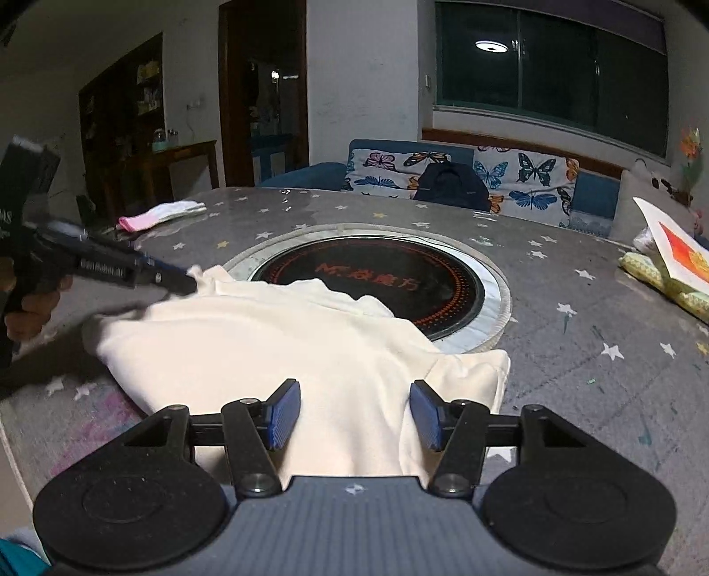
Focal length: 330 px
**Question:** Which lies at the greater depth: the point at (x=551, y=422) or the point at (x=432, y=542)? Answer in a sentence.
**Answer:** It would be the point at (x=551, y=422).

**Question:** Okay, the point at (x=258, y=373) versus the point at (x=321, y=144): which one's closer to the camera? Answer in a sentence.
**Answer:** The point at (x=258, y=373) is nearer.

**Question:** I'm trying to tell which is farther from the camera, the point at (x=283, y=278) or the point at (x=443, y=106). Answer in a sentence.
**Answer:** The point at (x=443, y=106) is more distant.

**Question:** Give me the depth of the point at (x=477, y=228). A rough figure will do. Answer in a sentence.
**Answer:** It's 478 mm away.

**Question:** Can you measure the point at (x=443, y=106) to the point at (x=477, y=228)? A rough figure will do. Tell me briefly.
**Answer:** 2223 mm or so.

